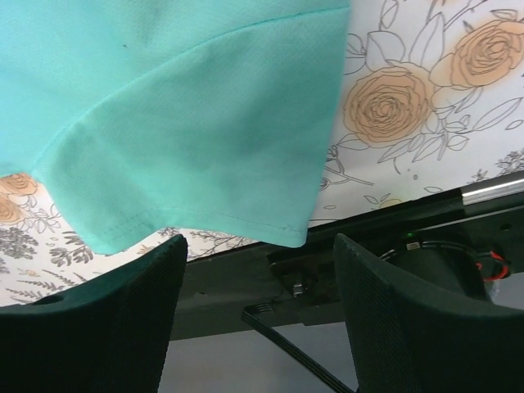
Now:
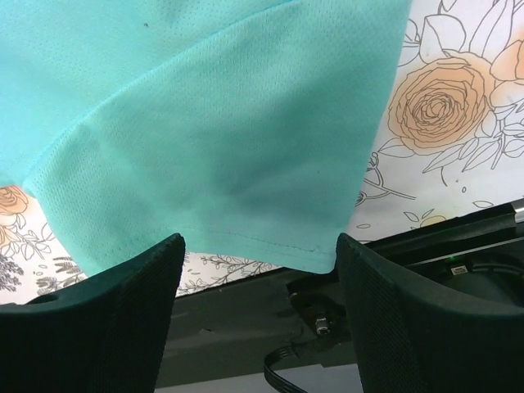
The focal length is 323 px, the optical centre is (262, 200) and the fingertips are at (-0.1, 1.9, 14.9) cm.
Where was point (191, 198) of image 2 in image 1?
[177, 183]
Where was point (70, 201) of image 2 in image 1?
[73, 188]
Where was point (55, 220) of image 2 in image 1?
[61, 203]
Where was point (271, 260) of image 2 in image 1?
[250, 236]
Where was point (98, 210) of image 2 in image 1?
[97, 194]
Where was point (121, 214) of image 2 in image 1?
[117, 198]
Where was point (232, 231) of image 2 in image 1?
[214, 211]
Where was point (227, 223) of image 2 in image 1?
[209, 204]
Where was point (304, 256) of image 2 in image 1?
[278, 233]
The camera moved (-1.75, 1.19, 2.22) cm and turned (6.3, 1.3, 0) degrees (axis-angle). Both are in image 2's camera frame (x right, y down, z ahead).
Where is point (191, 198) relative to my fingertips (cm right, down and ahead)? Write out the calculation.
Same point in image 1: (177, 183)
Lens distortion: small
Without the rotation = (177, 183) rotated by (-6.3, -1.3, 0) degrees = (169, 219)
Parallax in x = 169 − 191 = -22 px
Pixels from centre = 169 − 262 = -93 px
Depth = (focal length × move right − pixels from centre × move ahead) ÷ parallax = (323 × (-1.75) − (-93) × 2.22) ÷ (-22) = (-565.25 − (-206.46)) ÷ (-22) = -358.79 ÷ (-22) = 16.3 cm
Right of the camera = (x − centre x) × depth ÷ focal length = (191 − 262) × 16.3 ÷ 323 = -3.6 cm
Down from the camera = (y − centre y) × depth ÷ focal length = (198 − 200) × 16.3 ÷ 323 = -0.1 cm
From the fingertips = (right, down, depth) − fingertips = (-3.6, -0.1, 16.3) − (-0.1, 1.9, 14.9) = (-3.5, -2.0, 1.4) cm
If I closed now, would that point be between the fingertips? no
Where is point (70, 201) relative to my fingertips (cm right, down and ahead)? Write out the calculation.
Same point in image 1: (73, 188)
Lens distortion: small
Without the rotation = (73, 188) rotated by (-6.3, -1.3, 0) degrees = (63, 224)
Parallax in y = 224 − 201 = 23 px
Pixels from centre = 224 − 200 = 24 px
Depth = (focal length × move down − pixels from centre × move ahead) ÷ parallax = (323 × 1.19 − 24 × 2.22) ÷ 23 = (384.37 − 53.28) ÷ 23 = 331.09 ÷ 23 = 14.4 cm
Right of the camera = (x − centre x) × depth ÷ focal length = (70 − 262) × 14.4 ÷ 323 = -8.6 cm
Down from the camera = (y − centre y) × depth ÷ focal length = (201 − 200) × 14.4 ÷ 323 = 0.0 cm
From the fingertips = (right, down, depth) − fingertips = (-8.6, 0.0, 14.4) − (-0.1, 1.9, 14.9) = (-8.5, -1.9, -0.5) cm
If I closed now, would that point be between the fingertips? no
